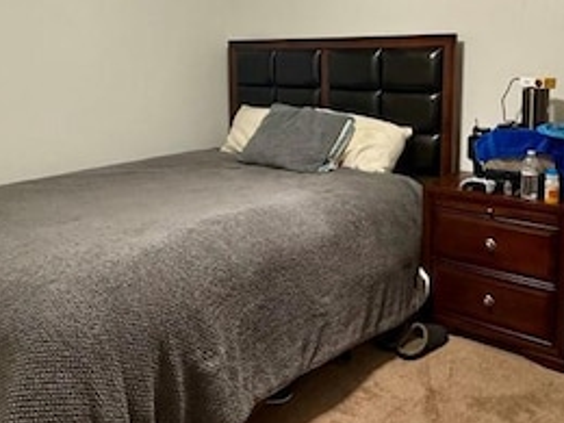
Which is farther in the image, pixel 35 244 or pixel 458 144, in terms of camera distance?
pixel 458 144

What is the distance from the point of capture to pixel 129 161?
10.9ft

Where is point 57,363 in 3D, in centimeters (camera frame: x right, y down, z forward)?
(-48, 32, 134)

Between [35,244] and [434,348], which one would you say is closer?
[35,244]

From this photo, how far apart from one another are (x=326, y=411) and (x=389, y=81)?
163 centimetres

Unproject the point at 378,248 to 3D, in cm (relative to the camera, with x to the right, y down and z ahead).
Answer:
(39, 13, 223)

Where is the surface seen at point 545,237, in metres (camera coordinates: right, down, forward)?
(1.01, 0.09, 2.12)

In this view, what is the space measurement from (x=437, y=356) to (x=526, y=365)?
35 centimetres

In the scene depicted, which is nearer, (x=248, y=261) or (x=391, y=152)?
(x=248, y=261)

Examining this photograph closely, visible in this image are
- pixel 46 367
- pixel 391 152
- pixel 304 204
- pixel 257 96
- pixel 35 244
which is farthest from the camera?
pixel 257 96

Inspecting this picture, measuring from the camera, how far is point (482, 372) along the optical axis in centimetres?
227

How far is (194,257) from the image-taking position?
1.68 m

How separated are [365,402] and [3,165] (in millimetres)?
2009

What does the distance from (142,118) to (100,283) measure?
6.78 feet

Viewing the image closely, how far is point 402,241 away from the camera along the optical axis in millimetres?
2356

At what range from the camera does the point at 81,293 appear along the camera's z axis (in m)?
1.44

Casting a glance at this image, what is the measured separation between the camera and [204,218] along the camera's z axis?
6.19 ft

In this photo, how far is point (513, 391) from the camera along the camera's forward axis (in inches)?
84.4

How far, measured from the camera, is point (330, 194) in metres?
2.25

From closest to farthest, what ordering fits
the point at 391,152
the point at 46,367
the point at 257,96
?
the point at 46,367
the point at 391,152
the point at 257,96

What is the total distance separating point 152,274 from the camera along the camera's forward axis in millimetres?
1572

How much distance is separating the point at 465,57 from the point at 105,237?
6.27 feet

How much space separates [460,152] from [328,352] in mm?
1331
